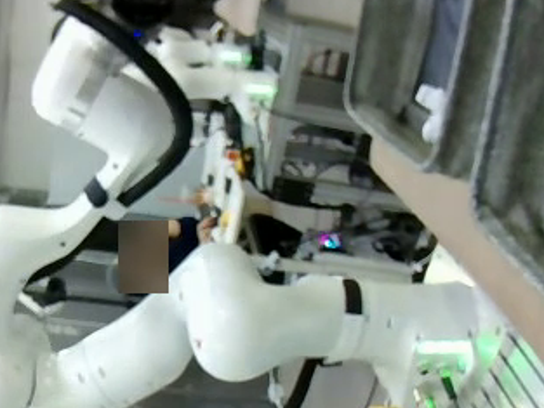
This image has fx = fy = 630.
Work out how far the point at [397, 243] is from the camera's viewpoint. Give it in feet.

9

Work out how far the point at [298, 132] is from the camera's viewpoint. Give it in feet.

7

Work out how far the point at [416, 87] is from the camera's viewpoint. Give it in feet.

3

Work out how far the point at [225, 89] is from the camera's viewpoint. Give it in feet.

8

